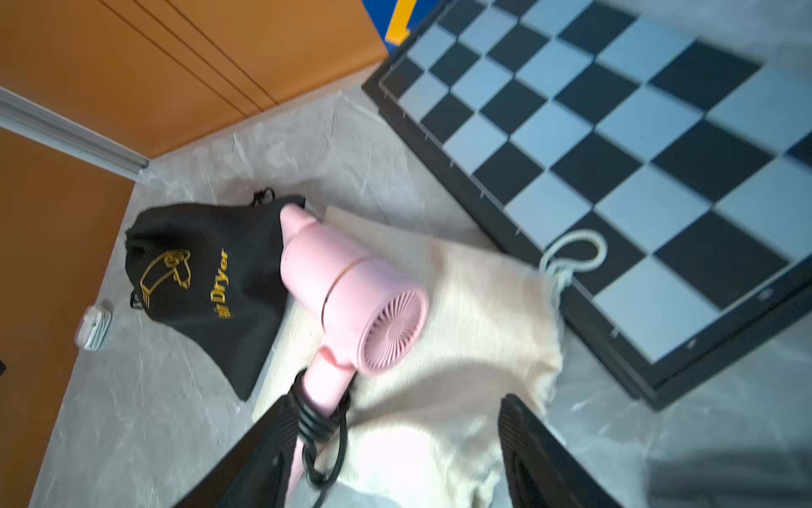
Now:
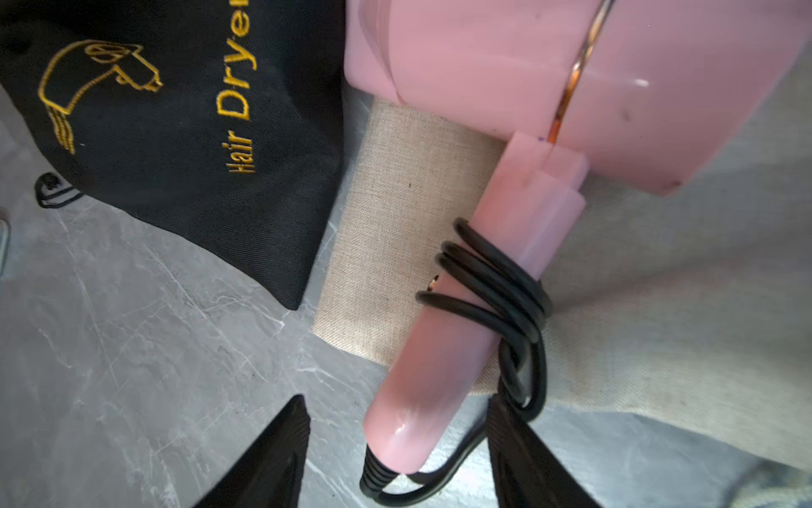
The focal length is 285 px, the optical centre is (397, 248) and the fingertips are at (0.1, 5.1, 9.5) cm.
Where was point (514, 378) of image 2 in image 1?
[310, 464]
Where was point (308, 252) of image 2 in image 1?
[256, 367]
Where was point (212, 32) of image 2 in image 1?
[214, 263]
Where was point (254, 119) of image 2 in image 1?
[227, 303]
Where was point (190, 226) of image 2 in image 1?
[200, 339]
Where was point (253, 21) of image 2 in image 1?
[229, 263]
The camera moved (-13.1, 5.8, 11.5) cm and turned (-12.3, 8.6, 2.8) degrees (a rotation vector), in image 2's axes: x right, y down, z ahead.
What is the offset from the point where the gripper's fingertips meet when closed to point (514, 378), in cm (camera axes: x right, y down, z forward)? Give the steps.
Same point in image 1: (310, 464)
Lens distortion: small
Without the rotation = (310, 464) rotated by (12.3, -8.6, -2.8) degrees = (284, 393)
Disparity in x = 284 − 514 = -230 px
Pixels from centre = 284 − 397 = -113 px
Depth = (focal length × move right − pixels from centre × move ahead) / disparity = (285 × (-13.1) − (-113) × 11.5) / (-230) = (-3733.5 − (-1299.5)) / (-230) = -2434 / (-230) = 10.6 cm
Right of the camera ≈ 4.4 cm
Down from the camera ≈ 4.5 cm
Offset = (right, down, depth) − fingertips = (4.4, 4.5, 10.6) − (0.1, 5.1, 9.5) = (4.3, -0.6, 1.1) cm
Between the fingers? maybe
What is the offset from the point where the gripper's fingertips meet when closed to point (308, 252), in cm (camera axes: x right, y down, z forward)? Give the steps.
Same point in image 1: (256, 367)
Lens distortion: small
Without the rotation = (256, 367) rotated by (12.3, -8.6, -2.8) degrees = (215, 315)
Disparity in x = 215 − 308 = -93 px
Pixels from centre = 215 − 397 = -182 px
Depth = (focal length × move right − pixels from centre × move ahead) / disparity = (285 × (-13.1) − (-182) × 11.5) / (-93) = (-3733.5 − (-2093)) / (-93) = -1640.5 / (-93) = 17.6 cm
Right of the camera = (x − centre x) × depth / focal length = (308 − 397) × 17.6 / 285 = -5.5 cm
Down from the camera = (y − centre y) × depth / focal length = (252 − 248) × 17.6 / 285 = 0.2 cm
Offset = (right, down, depth) − fingertips = (-5.5, 0.2, 17.6) − (0.1, 5.1, 9.5) = (-5.6, -4.9, 8.1) cm
Between the fingers? no
